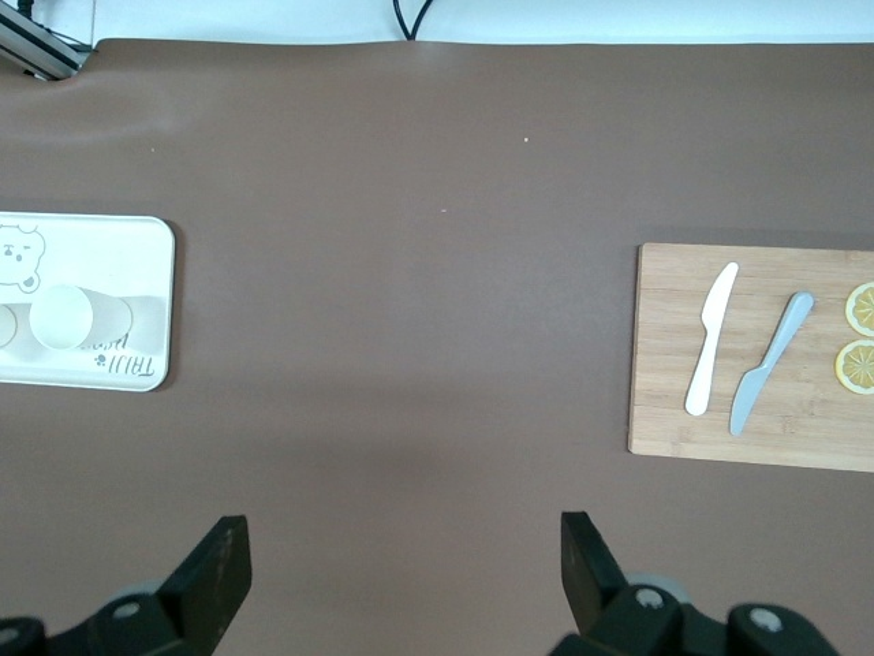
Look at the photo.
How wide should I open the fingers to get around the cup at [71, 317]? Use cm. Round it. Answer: My estimate is 7cm.
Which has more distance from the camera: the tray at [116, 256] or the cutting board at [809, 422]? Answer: It's the tray.
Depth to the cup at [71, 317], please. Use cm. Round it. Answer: Somewhere near 60cm.
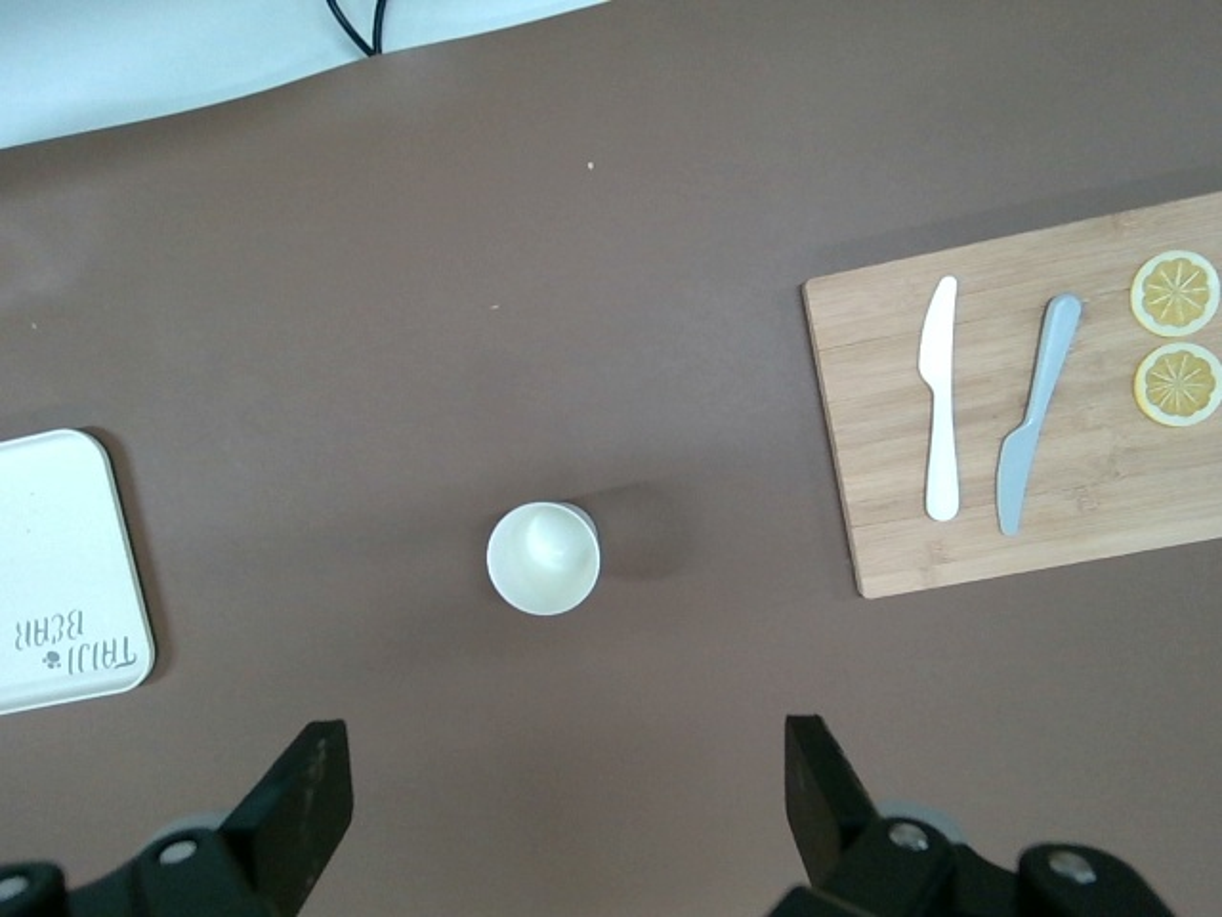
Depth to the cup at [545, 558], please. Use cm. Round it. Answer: Somewhere near 55cm.
